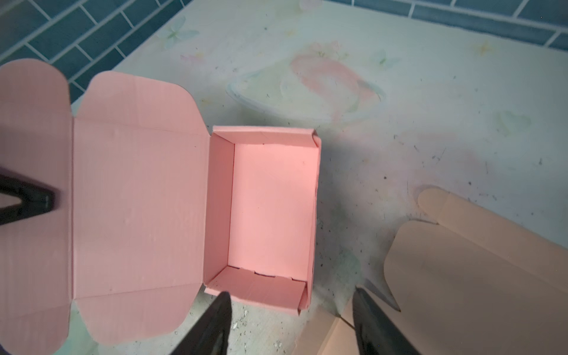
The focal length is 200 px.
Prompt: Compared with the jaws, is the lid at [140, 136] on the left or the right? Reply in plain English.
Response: Left.

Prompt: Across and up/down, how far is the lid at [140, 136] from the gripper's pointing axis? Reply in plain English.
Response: It's 126 millimeters to the left and 45 millimeters up.

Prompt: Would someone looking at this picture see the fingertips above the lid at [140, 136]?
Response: No.

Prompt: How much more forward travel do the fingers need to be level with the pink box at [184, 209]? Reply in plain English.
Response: 100 millimeters more.

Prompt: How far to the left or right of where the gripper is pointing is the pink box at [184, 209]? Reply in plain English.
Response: About 97 millimeters to the left.

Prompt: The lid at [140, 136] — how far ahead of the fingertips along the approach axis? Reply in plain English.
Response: That'd be 113 millimeters.

